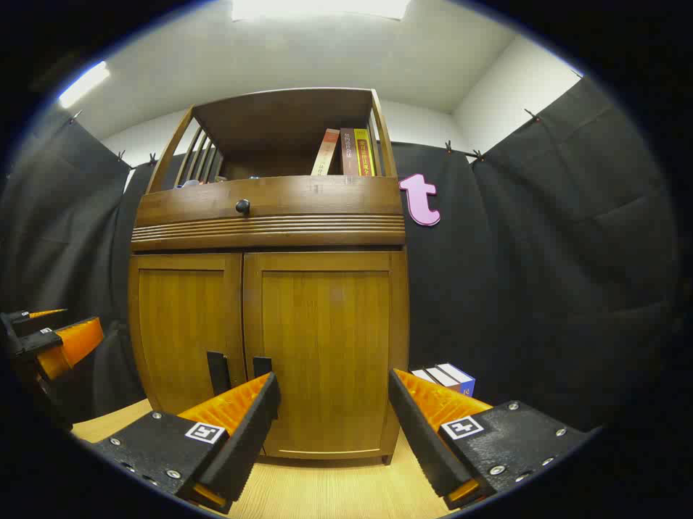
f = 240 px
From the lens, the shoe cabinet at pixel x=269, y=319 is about 35.8 centimetres away.
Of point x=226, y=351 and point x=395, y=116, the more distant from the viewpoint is point x=395, y=116.
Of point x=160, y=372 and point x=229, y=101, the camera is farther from point x=229, y=101.
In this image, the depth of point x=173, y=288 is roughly 34.6 centimetres.
